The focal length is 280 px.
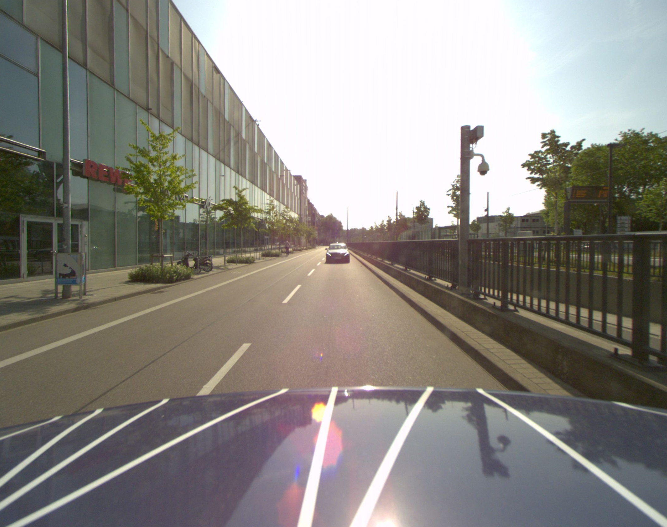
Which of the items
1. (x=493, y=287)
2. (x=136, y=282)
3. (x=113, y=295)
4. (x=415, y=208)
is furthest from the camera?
(x=415, y=208)

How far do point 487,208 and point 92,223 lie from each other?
49.9 metres

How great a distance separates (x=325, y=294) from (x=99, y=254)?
11.7 meters

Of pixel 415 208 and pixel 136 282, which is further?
pixel 415 208

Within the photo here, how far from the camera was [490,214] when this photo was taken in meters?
45.9

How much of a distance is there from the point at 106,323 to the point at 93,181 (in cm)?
1002

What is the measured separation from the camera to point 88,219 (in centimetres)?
1257

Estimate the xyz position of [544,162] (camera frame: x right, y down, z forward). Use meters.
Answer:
(8.79, -4.20, 11.39)

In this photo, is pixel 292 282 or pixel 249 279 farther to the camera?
pixel 249 279

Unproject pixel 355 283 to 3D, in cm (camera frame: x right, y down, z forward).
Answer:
(89, 77, 1113)

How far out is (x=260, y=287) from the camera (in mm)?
10965

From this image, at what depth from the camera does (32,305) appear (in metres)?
7.66

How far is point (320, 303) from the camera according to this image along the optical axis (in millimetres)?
7782

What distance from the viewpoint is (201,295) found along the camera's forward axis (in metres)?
9.67

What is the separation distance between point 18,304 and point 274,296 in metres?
6.72

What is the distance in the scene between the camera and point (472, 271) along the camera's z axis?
4719 millimetres

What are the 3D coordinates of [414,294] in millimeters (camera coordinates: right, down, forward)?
(2194, 807, 7606)

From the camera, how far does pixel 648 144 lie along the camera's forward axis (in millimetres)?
39734

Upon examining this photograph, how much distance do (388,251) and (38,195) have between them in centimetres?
1579

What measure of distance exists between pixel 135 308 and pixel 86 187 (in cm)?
831

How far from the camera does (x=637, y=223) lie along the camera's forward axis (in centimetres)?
5170

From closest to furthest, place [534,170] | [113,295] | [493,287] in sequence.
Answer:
[493,287] < [113,295] < [534,170]

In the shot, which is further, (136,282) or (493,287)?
(136,282)
